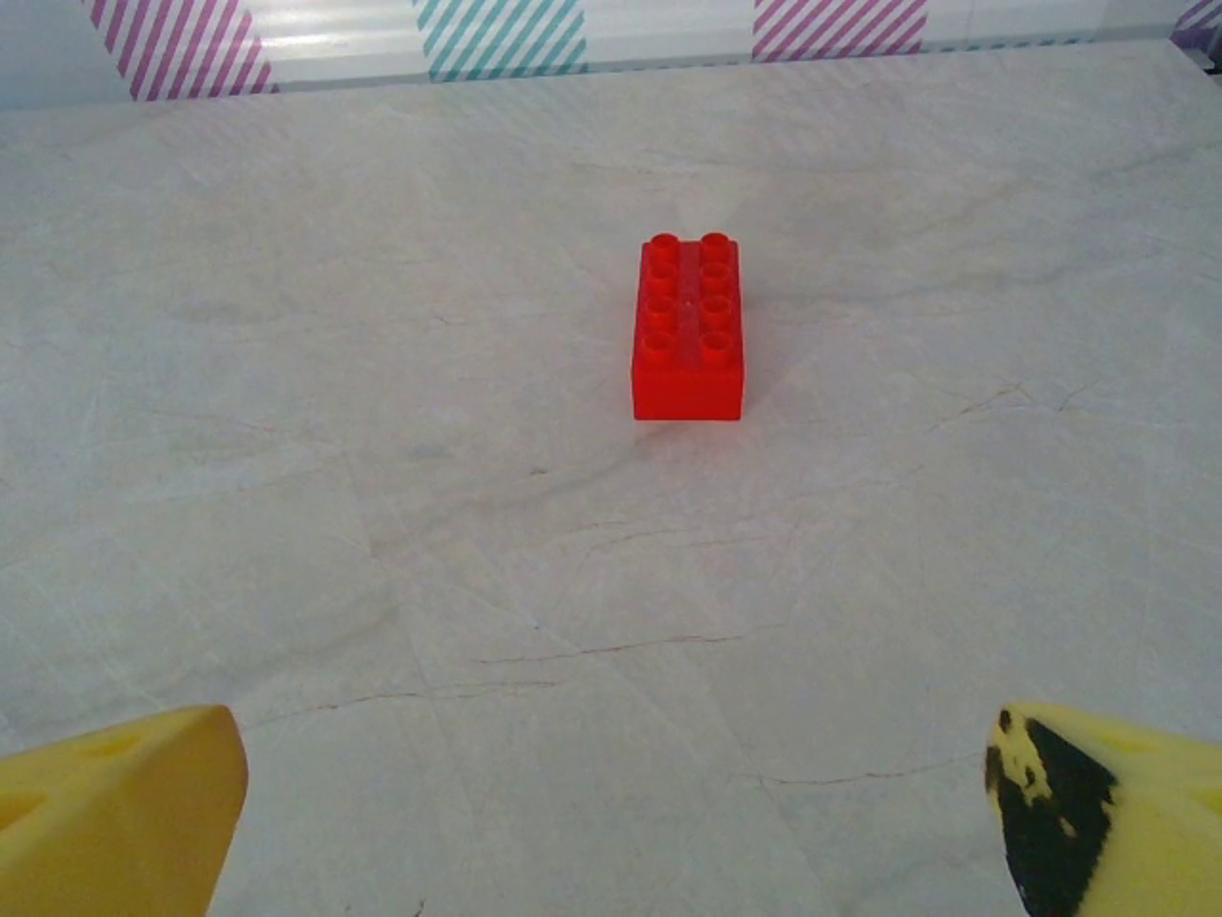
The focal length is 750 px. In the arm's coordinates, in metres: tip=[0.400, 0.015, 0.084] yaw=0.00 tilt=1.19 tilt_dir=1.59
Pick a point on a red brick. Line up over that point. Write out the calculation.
Red brick: at (688, 325)
Spot straight below the gripper: (635, 886)
Error right in the picture: about 0.021 m
Error up in the picture: about 0.142 m
Picture right, in the arm's axes = (cos(yaw), sin(yaw)) = (cos(0.00), sin(0.00)) = (1.000, 0.000)
Picture up, in the arm's axes = (-sin(yaw), cos(yaw)) = (0.000, 1.000)
Move = error right * picture right + error up * picture up = 0.021 * (1.000, 0.000) + 0.142 * (0.000, 1.000) = (0.021, 0.142) m
Target = tip + move = (0.400, 0.015) + (0.021, 0.142) = (0.421, 0.157) m
Distance to move = sqrt(0.021^2 + 0.142^2) = 0.144 m
Lined up before the move (within 0.02 m)? 0.144 >= 0.02, so no
